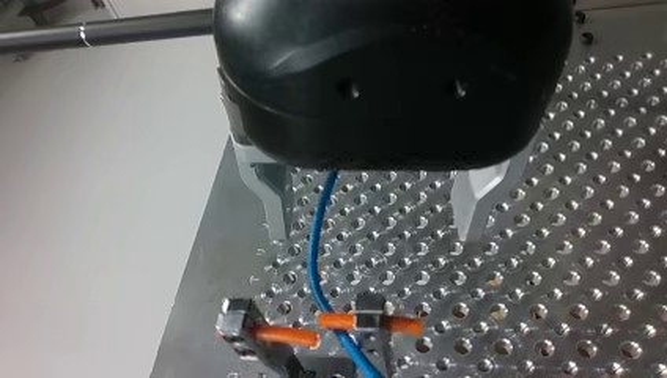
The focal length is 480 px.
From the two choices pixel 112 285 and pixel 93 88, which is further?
pixel 93 88

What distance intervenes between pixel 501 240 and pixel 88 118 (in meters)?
1.657

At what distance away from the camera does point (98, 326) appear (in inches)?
44.67

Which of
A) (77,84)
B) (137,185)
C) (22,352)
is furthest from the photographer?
(77,84)

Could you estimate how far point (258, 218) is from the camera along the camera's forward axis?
327 millimetres

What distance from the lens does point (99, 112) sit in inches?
64.19

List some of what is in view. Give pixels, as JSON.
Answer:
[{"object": "cable", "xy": [315, 252]}, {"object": "orange-wired clip", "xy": [362, 322]}]

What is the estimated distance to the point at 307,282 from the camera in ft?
0.952

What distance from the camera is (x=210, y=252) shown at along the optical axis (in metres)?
0.316

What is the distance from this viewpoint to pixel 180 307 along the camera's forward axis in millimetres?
294

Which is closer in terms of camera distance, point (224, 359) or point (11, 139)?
point (224, 359)

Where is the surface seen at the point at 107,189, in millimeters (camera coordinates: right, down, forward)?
(-669, -28, 1397)

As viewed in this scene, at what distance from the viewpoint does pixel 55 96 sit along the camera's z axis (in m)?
1.732

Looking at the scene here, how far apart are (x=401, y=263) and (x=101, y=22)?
0.520 meters

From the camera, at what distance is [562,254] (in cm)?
27.3

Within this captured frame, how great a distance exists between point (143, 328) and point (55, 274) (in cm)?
32.8

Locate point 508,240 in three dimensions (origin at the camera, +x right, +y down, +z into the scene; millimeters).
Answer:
(102, 24, 285)

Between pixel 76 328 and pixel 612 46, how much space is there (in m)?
1.212
